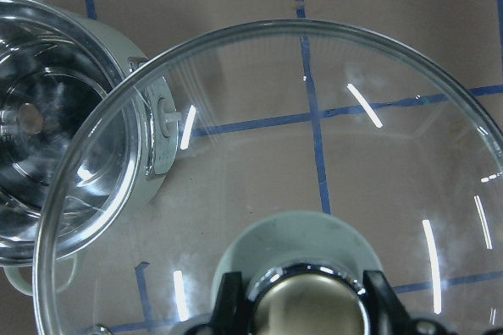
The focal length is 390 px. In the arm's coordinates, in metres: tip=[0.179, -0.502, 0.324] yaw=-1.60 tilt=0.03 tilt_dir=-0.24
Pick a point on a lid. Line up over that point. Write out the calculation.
Lid: at (298, 119)
Spot straight below the gripper: (302, 295)
Offset right in the image ≈ 0.020 m
Offset up in the image ≈ 0.075 m
Image right, in the arm's axes = (cos(yaw), sin(yaw)) = (cos(-1.60), sin(-1.60)) = (-0.029, -1.000)
Image up, in the arm's axes = (-sin(yaw), cos(yaw)) = (1.000, -0.029)
Move = offset right × image right + offset up × image up = 0.020 × (-0.029, -1.000) + 0.075 × (1.000, -0.029) = (0.074, -0.022) m
Goal = tip + move = (0.179, -0.502) + (0.074, -0.022) = (0.253, -0.524) m
Distance to move = √(0.074² + (-0.022)²) = 0.077 m
Lined up before moving (within 0.02 m)? 0.077 ≥ 0.02, so no
